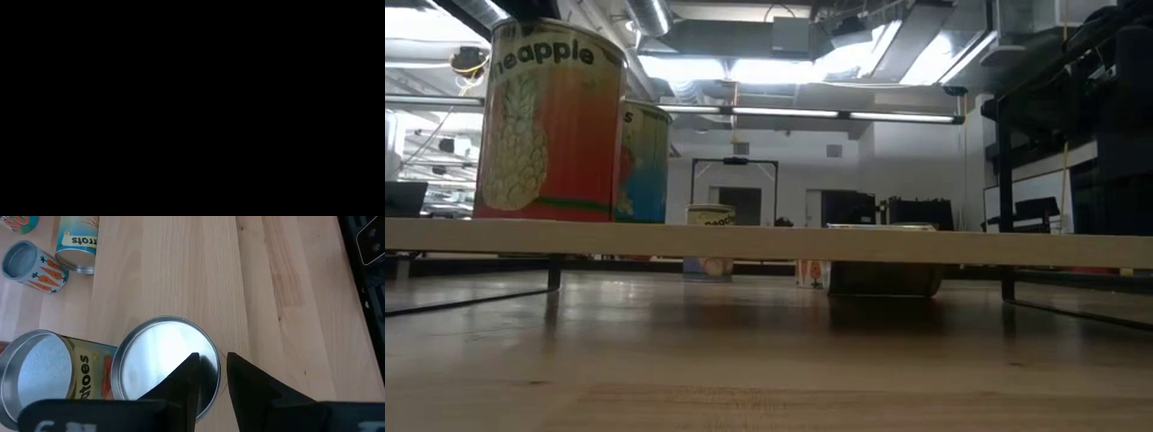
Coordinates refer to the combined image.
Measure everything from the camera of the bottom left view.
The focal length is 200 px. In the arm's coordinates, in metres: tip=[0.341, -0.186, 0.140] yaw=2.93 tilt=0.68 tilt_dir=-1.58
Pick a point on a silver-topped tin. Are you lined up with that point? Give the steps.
Silver-topped tin: at (166, 363)
Going straight down, the gripper lands at: (213, 361)
Error right in the image ≈ -0.030 m
Error up in the image ≈ 0.001 m
Image right, in the arm's axes = (cos(yaw), sin(yaw)) = (cos(2.93), sin(2.93)) = (-0.978, 0.210)
Image up, in the arm's axes = (-sin(yaw), cos(yaw)) = (-0.210, -0.978)
Move = error right × image right + error up × image up = -0.030 × (-0.978, 0.210) + 0.001 × (-0.210, -0.978) = (0.029, -0.007) m
Target = tip + move = (0.341, -0.186) + (0.029, -0.007) = (0.370, -0.193) m
Distance to move = √(0.029² + (-0.007)²) = 0.030 m
Lined up (within 0.02 m)? 0.030 ≥ 0.02, so no
